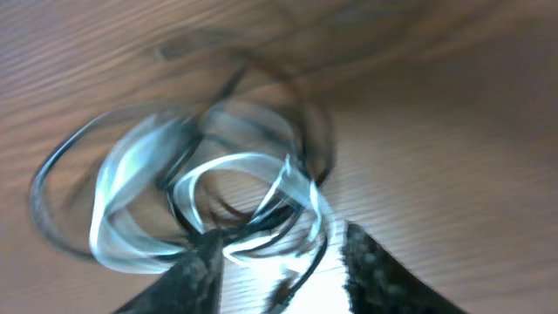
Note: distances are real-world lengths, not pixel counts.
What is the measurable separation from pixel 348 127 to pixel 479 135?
84 mm

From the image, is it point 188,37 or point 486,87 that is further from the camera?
point 188,37

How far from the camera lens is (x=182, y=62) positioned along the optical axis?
0.217 m

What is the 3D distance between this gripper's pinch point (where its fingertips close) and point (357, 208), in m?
0.118

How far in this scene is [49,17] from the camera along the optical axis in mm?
237

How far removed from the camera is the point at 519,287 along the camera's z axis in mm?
183

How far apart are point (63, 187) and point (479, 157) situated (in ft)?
1.056

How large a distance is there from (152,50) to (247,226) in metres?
0.156

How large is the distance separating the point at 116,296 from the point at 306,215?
17.7cm

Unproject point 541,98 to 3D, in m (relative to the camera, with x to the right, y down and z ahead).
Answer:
(0.167, -0.036, 0.176)

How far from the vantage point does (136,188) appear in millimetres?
226

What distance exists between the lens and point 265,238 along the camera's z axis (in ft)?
0.683

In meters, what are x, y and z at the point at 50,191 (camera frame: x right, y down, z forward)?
(-0.196, 0.031, 0.243)

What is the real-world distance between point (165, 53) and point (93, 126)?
0.086m

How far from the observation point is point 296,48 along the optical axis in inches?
7.94

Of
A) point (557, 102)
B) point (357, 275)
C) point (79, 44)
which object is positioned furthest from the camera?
point (79, 44)

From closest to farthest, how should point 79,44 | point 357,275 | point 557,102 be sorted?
point 357,275
point 557,102
point 79,44

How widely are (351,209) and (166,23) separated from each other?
19.9cm

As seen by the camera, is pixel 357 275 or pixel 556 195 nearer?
pixel 357 275

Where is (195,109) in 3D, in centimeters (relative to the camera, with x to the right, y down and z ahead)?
(-6.2, -3.5, 21.7)

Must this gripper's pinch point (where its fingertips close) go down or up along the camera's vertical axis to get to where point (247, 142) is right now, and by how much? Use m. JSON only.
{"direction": "up", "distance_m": 0.044}

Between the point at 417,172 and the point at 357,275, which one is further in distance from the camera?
the point at 417,172

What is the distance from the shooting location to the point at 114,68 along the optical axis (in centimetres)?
22.8

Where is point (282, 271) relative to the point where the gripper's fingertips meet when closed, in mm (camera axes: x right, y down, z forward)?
(4, 51, 114)

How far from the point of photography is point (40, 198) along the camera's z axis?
0.245 meters

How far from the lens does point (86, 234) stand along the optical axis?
238mm

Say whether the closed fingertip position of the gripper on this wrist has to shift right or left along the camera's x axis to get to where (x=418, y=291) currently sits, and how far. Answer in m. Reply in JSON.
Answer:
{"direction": "right", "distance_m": 0.030}
